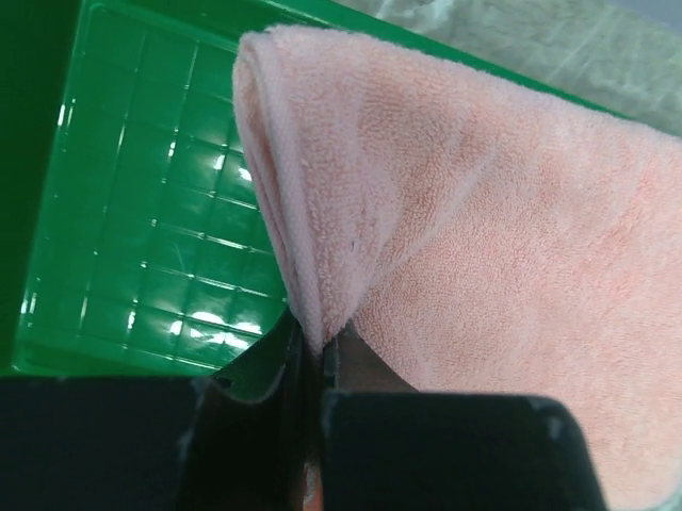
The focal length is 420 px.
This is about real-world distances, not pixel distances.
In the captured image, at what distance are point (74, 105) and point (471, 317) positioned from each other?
0.23m

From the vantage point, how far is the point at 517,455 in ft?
0.10

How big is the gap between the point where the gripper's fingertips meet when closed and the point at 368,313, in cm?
2.0

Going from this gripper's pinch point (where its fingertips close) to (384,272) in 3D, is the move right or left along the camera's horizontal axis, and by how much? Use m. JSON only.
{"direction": "right", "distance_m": 0.023}

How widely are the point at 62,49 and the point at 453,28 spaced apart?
0.683ft

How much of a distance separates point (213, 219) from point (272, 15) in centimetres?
11.0

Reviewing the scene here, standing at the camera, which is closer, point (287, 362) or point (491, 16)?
point (287, 362)

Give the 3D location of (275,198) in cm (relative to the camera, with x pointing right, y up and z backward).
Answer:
(-1.8, 1.7, -11.6)

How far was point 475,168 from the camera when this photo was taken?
0.16 metres

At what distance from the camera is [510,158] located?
16.1cm

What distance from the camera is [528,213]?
0.563 ft

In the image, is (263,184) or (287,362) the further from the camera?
(263,184)

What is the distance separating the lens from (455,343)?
0.18 metres

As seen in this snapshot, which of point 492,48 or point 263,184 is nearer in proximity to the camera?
point 263,184

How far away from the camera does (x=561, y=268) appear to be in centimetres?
18.1

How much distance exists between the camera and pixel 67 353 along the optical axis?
236 mm

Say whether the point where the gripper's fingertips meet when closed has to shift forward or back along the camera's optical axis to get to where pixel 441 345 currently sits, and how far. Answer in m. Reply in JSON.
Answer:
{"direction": "forward", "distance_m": 0.027}

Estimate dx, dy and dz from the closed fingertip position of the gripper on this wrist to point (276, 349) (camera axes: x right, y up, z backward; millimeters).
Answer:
(-8, -3, 54)

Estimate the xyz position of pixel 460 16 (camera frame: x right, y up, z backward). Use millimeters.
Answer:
(69, 138, -236)

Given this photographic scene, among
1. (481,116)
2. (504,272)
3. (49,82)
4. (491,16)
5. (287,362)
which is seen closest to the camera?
(287,362)

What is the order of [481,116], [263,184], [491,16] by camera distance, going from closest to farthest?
[263,184]
[481,116]
[491,16]

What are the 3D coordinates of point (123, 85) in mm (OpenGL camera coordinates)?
(-115, 92, -220)

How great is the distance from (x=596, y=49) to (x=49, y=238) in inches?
13.22

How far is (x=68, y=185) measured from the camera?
0.23m

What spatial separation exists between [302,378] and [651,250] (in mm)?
182

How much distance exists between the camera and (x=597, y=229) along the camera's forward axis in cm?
17.9
